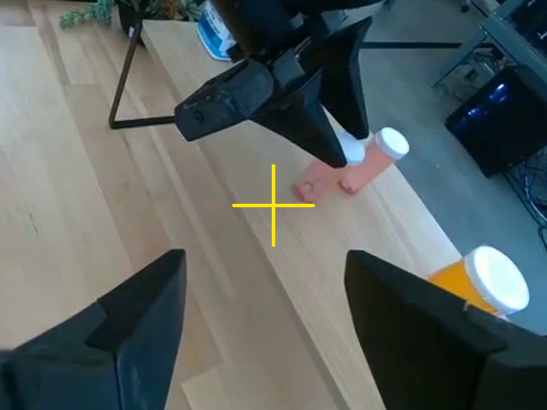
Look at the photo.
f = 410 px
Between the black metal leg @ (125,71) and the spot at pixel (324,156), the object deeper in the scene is the black metal leg @ (125,71).
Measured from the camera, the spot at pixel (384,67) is 3039 mm away.
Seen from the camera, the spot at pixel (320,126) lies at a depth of 261 mm.
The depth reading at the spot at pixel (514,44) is 2813 mm.
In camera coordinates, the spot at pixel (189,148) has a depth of 507 mm.
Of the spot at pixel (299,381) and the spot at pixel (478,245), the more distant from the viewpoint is the spot at pixel (478,245).
